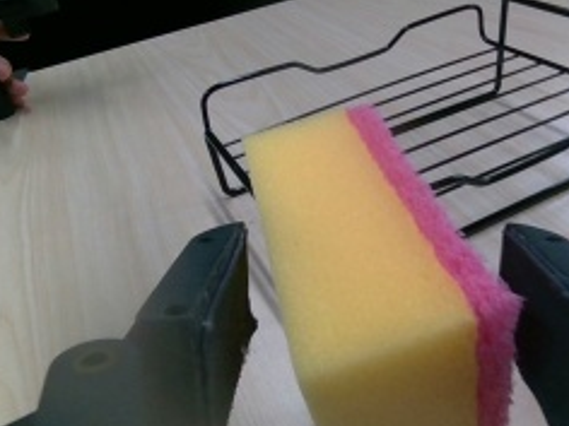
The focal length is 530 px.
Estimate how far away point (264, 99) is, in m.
0.40
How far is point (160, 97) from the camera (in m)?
0.43
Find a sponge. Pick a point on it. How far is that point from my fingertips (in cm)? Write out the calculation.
Where the fingertips would meet: pixel (370, 260), depth ~ 11.2 cm
Sponge: pixel (399, 311), depth ~ 7.2 cm
Ahead = object depth - fingertip depth = 7.2 - 11.2 = -4.0 cm
Right of the fingertips ~ 0.1 cm
Down from the fingertips ~ 0.5 cm
Total distance = sqrt(ahead**2 + right**2 + down**2) = sqrt((-4.0)**2 + 0.1**2 + 0.5**2) = 4.0 cm
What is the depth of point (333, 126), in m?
0.12
